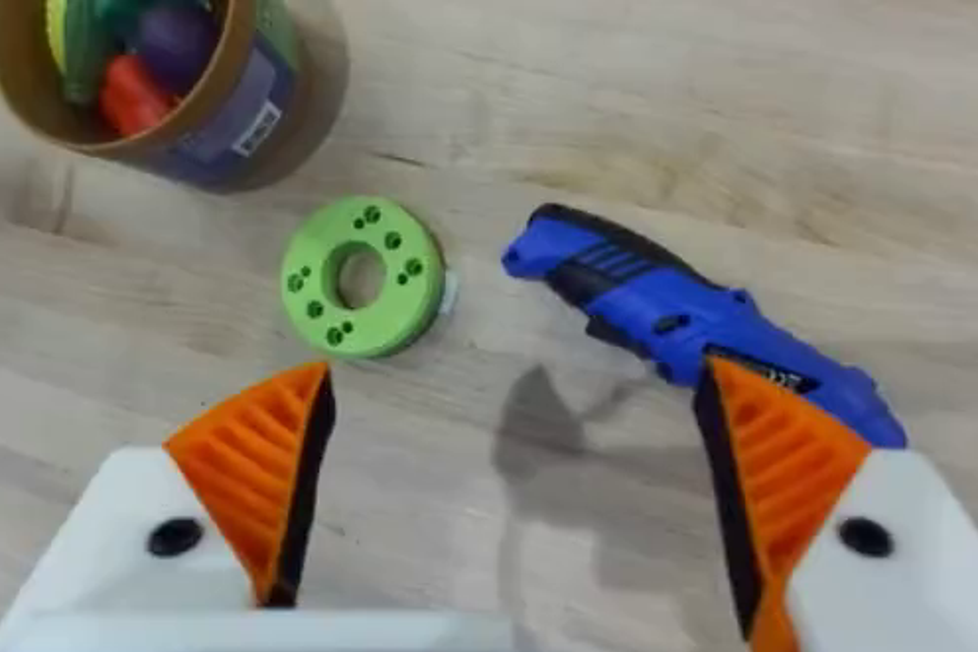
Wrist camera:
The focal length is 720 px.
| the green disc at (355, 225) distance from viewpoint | 15.6 inches |
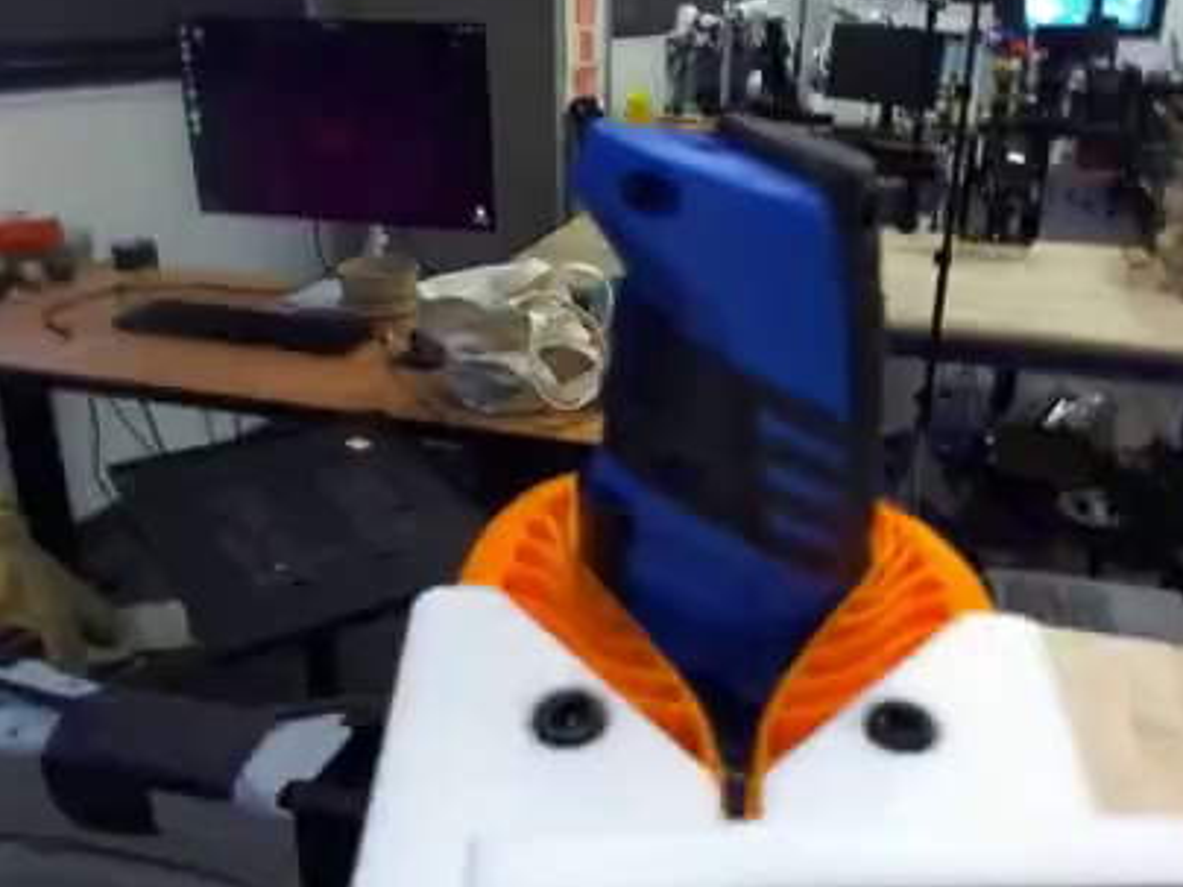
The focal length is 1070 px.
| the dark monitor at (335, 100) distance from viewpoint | 69.2 inches |
